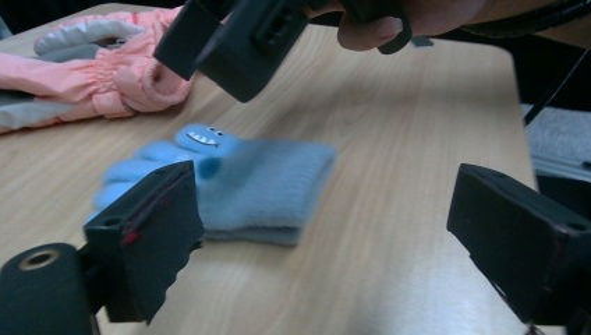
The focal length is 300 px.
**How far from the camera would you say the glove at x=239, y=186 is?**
15.5 centimeters or so.

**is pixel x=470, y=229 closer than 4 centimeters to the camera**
No.

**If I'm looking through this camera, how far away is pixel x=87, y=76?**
22.9 centimeters or so.

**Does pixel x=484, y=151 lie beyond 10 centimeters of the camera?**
Yes.

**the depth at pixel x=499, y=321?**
13.0 centimeters from the camera.

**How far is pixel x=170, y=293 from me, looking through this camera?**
It's 14.4 centimeters away.

